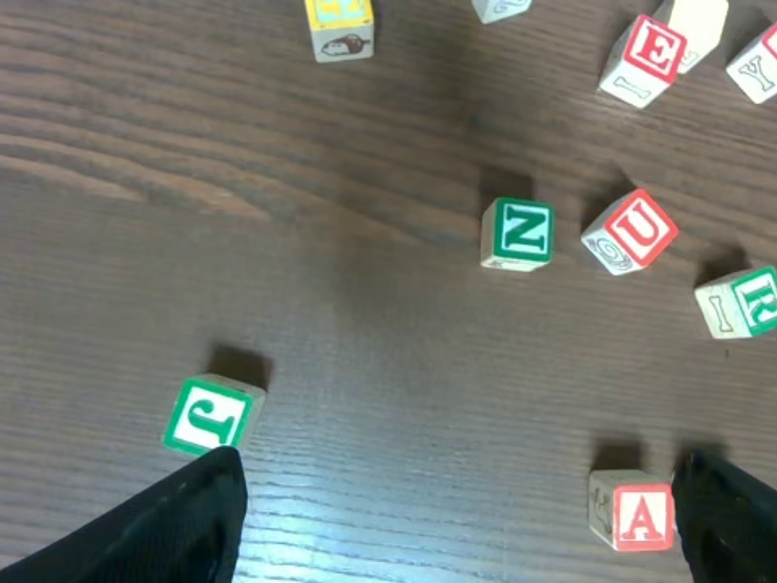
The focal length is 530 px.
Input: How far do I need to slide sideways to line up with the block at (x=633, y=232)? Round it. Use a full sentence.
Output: Lining my fingers up with the block at (x=633, y=232) takes a sideways move of 9 cm right.
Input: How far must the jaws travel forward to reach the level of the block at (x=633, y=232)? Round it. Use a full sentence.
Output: The remaining forward travel before the fingers are even with the block at (x=633, y=232) is 18 cm.
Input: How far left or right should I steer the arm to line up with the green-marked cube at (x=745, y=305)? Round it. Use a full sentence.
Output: The horizontal offset in the image from the tool tip to the green-marked cube at (x=745, y=305) is 15 cm right.
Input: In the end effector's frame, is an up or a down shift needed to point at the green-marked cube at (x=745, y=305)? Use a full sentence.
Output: To aim directly at the green-marked cube at (x=745, y=305), the end effector must shift, in its own frame, down.
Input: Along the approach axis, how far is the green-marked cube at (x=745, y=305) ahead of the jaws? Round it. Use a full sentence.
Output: The fingertips would draw level with the green-marked cube at (x=745, y=305) after a forward move of 17 cm.
